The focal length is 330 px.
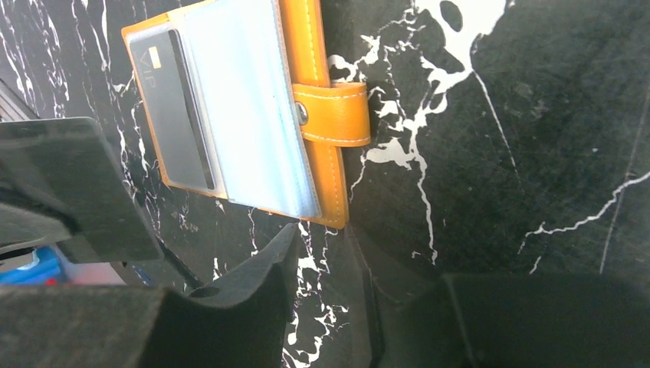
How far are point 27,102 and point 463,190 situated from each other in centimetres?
53.4

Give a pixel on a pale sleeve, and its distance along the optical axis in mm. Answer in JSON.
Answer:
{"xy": [246, 107], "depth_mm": 143}

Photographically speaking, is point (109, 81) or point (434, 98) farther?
point (109, 81)

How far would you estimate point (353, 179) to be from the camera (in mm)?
142

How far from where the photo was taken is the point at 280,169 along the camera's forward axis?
0.468 feet

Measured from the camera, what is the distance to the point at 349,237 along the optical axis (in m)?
0.140

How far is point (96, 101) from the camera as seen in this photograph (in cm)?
28.3

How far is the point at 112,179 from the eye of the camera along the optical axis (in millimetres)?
151

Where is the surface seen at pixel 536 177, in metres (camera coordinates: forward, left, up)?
(0.099, -0.063, 0.003)

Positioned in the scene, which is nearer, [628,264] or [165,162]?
[628,264]

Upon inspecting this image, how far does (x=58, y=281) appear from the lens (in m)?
0.718

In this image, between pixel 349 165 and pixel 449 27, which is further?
pixel 349 165

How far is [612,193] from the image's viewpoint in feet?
0.293

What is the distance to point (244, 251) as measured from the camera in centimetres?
21.9

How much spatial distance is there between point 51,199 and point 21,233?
24 millimetres

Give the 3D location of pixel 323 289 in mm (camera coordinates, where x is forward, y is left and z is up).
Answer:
(182, 1, -56)

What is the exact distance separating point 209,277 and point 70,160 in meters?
0.153

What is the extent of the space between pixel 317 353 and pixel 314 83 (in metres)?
0.167
